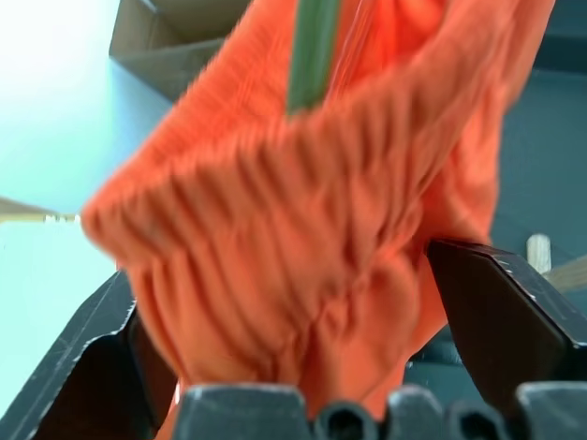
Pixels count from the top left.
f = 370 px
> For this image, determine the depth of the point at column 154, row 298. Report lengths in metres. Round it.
0.06
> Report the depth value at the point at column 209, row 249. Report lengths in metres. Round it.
0.06
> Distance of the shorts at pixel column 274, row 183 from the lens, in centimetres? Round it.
6
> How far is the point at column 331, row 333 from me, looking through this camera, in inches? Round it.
3
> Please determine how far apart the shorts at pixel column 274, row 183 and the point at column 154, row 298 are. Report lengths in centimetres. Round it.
3
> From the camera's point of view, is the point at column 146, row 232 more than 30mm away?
yes
